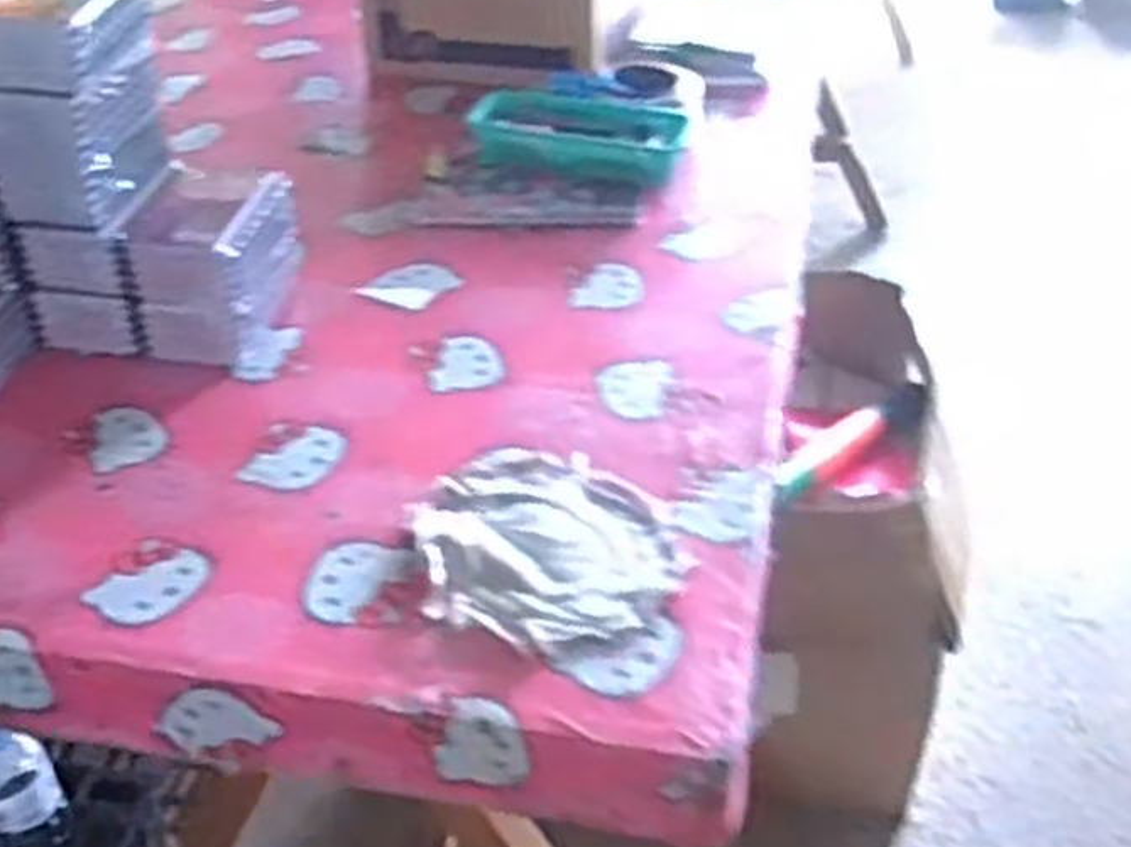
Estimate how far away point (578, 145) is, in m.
1.325
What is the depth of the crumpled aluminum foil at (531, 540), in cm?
88.6
